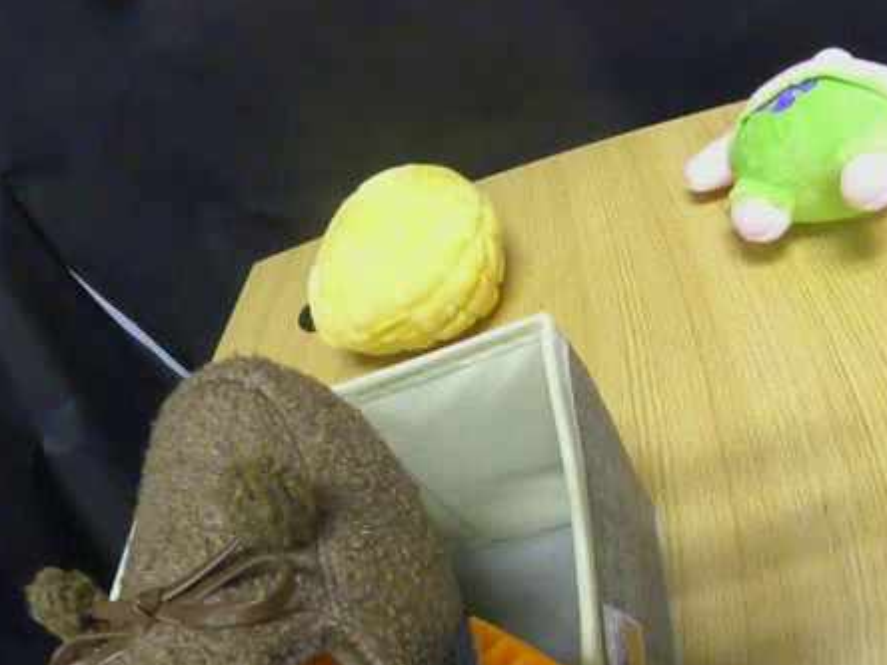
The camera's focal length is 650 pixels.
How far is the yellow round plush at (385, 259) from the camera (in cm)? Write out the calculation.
Actual size ≈ 13.5 cm
Endpoints: (316, 259), (502, 259)
Size in pixels = 502 − 316 = 186 px
Depth = focal length × actual size ÷ size in pixels = 650 × 13.5 ÷ 186 = 47.2 cm
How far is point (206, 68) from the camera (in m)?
0.660
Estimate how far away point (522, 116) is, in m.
0.666
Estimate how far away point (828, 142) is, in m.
0.313
